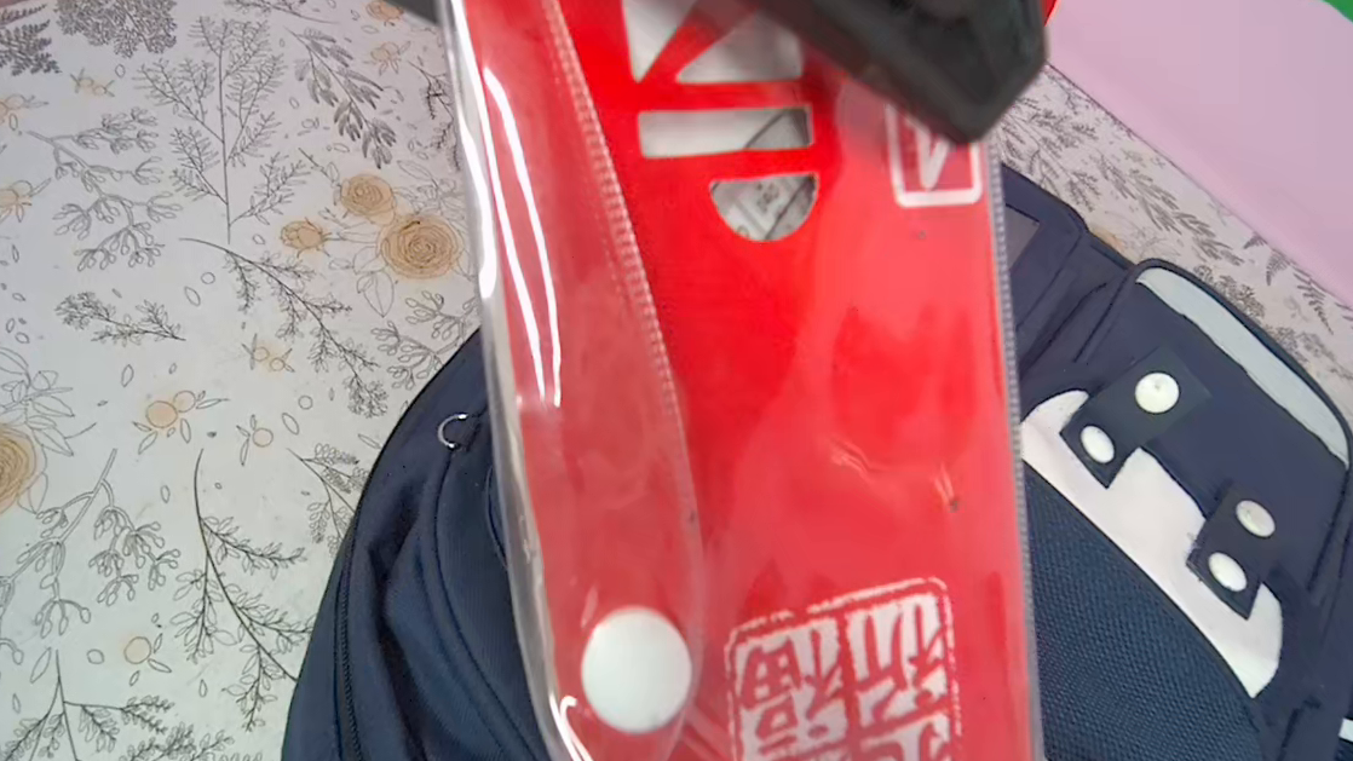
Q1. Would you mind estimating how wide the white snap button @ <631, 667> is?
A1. 1.3 centimetres

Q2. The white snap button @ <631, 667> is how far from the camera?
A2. 9.3 centimetres

